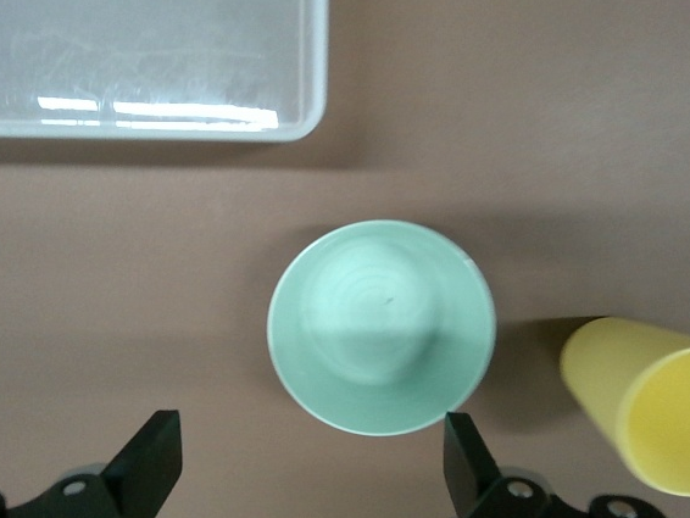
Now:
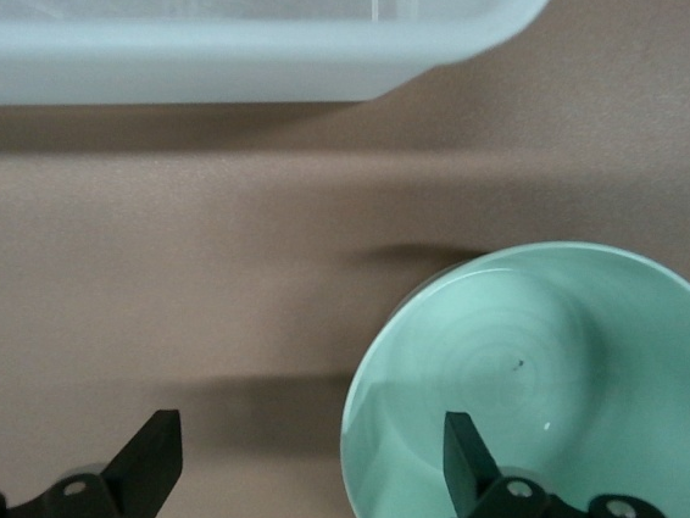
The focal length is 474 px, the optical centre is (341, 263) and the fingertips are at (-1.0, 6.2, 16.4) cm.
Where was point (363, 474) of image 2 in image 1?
[291, 366]
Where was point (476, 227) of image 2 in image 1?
[350, 213]
